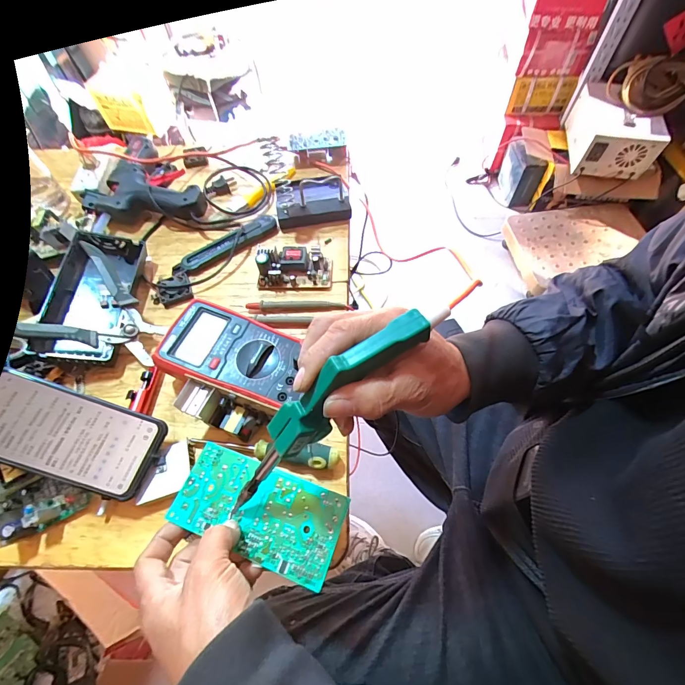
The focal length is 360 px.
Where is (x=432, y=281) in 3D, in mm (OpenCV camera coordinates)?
(285, -193, 1121)

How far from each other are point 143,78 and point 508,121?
3.984 ft

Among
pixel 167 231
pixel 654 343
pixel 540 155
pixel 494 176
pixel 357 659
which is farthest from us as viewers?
pixel 494 176

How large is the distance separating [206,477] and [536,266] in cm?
108.4

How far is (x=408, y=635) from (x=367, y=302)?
89.9cm

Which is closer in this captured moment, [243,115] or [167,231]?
[167,231]

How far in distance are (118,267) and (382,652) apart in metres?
0.543

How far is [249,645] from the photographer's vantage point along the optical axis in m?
0.209

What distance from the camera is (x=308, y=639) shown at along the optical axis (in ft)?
1.101

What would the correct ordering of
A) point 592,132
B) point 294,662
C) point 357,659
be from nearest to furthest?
point 294,662 < point 357,659 < point 592,132

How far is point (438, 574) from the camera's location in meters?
0.399

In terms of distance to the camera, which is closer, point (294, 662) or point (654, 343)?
point (294, 662)

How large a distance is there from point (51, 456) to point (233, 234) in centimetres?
33.7

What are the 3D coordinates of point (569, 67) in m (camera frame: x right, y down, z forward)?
(0.730, -0.886, 1.143)

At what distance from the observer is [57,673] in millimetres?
658

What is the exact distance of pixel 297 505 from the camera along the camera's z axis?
307 millimetres

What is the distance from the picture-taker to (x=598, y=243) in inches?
43.15

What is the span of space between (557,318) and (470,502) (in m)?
0.278

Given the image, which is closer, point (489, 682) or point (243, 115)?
point (489, 682)

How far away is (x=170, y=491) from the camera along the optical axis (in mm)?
343

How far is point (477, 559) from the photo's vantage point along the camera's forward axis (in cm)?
40.2

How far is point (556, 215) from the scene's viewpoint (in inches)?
45.34

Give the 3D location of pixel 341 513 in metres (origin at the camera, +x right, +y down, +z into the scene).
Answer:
(-0.001, 0.144, 0.300)
